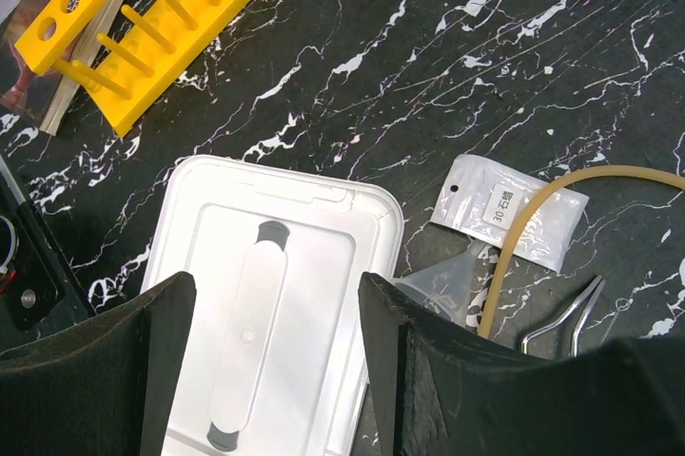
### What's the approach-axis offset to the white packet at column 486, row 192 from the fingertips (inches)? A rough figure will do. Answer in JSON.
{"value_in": 5}

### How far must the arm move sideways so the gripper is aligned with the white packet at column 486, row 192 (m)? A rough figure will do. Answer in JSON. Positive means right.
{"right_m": 0.15}

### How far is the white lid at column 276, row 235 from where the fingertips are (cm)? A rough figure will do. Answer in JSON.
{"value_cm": 21}

